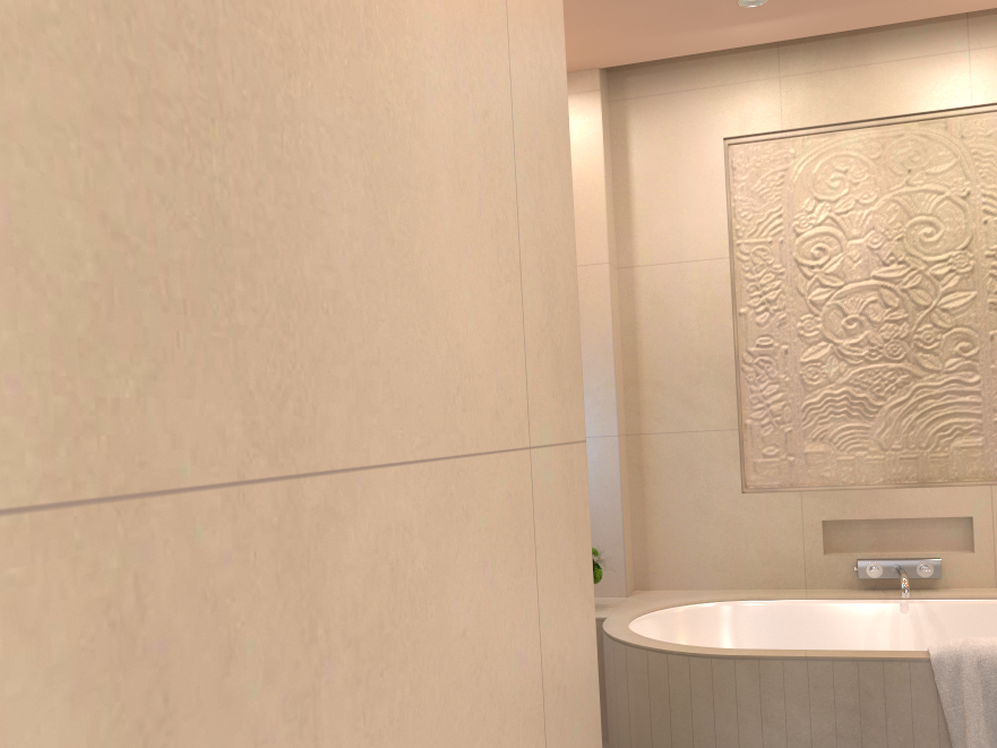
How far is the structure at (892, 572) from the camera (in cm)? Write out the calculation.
Edges: (857, 575), (942, 574)
Actual size ≈ 29.2 cm
Size in pixels = √((942 − 857)² + (575 − 574)²) = 85 px
Focal length ≈ 1000 px
Distance from the camera = focal length × actual size / size in pixels = 1000 × 29.2 / 85 = 343.5 cm
